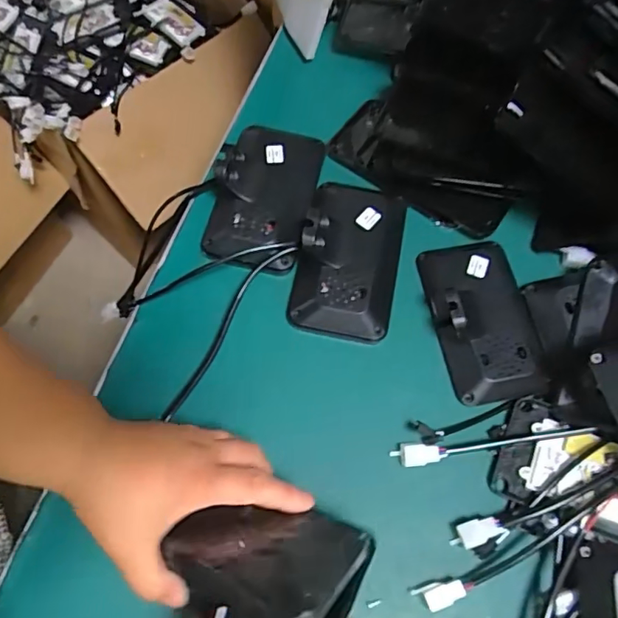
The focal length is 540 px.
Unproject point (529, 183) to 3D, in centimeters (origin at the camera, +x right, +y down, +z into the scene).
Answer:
(20.8, -11.9, 50.6)

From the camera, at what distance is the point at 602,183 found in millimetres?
490

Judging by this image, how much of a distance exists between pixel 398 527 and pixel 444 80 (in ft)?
1.372

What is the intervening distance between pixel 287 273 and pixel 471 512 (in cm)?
26.2

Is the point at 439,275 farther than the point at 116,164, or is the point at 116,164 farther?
the point at 116,164

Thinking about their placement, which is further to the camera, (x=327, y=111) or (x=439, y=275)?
(x=327, y=111)

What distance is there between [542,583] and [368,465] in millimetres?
159

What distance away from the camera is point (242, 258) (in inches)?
19.70

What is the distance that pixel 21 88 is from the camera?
995mm

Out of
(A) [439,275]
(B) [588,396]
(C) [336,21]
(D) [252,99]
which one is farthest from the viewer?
(D) [252,99]

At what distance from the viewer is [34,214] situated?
1.081 m

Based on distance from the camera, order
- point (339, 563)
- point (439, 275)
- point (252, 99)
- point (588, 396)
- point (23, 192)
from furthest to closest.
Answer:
point (23, 192) → point (252, 99) → point (439, 275) → point (588, 396) → point (339, 563)

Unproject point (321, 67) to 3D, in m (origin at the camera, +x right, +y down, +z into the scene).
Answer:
(0.016, -0.317, 0.703)

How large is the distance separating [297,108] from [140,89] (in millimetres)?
377

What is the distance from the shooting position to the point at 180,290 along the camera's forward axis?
506mm

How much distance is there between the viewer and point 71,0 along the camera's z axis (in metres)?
1.062

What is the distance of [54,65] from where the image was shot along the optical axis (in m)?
0.977

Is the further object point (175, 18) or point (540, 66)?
point (175, 18)

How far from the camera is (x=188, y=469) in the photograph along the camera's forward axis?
0.354 m

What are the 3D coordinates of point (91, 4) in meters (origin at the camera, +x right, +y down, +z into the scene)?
(-0.427, -0.596, 1.052)

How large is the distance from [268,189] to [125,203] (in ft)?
1.705

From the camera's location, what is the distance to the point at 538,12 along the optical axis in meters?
0.472

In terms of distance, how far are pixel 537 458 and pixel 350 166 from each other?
330 mm
